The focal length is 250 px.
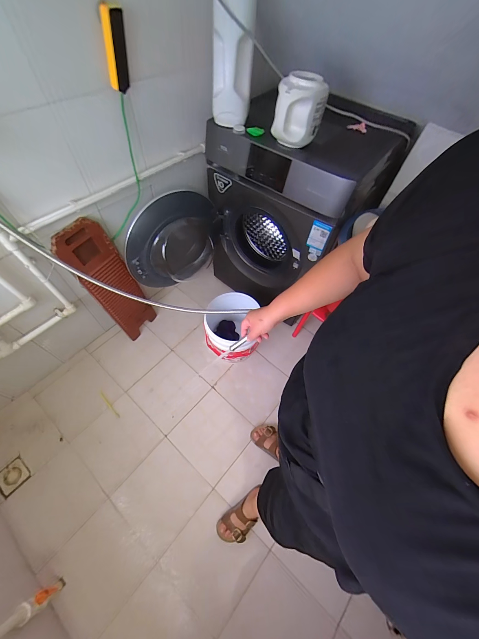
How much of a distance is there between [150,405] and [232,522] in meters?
0.604

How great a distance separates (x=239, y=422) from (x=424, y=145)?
4.613ft

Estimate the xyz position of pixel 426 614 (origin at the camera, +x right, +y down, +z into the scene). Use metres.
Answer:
(0.117, 0.184, 0.156)

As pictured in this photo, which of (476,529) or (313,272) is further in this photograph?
(313,272)

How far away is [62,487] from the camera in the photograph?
1035 mm

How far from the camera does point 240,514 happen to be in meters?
0.956

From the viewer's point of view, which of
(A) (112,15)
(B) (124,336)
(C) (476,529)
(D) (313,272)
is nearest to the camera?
(C) (476,529)

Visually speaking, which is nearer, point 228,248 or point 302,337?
point 228,248

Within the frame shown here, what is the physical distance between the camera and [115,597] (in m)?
0.879

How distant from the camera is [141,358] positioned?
1395mm

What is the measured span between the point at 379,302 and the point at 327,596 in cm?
122.2

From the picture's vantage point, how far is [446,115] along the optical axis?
2.721 feet

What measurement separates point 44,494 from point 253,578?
2.900 feet

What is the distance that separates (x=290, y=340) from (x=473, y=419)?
4.218 ft

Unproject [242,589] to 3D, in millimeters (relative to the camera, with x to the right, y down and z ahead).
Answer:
(11, 978, 908)

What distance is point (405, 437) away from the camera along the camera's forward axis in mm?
188

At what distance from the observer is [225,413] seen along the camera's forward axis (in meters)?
1.208

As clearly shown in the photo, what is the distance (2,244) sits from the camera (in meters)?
0.775

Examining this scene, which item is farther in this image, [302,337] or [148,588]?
[302,337]

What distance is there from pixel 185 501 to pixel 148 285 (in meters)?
0.941

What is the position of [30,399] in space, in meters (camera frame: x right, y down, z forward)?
(-0.996, 0.382, 1.195)

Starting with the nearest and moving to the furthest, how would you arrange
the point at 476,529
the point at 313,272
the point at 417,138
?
the point at 476,529 → the point at 313,272 → the point at 417,138

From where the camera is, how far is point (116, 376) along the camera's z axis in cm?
130.5
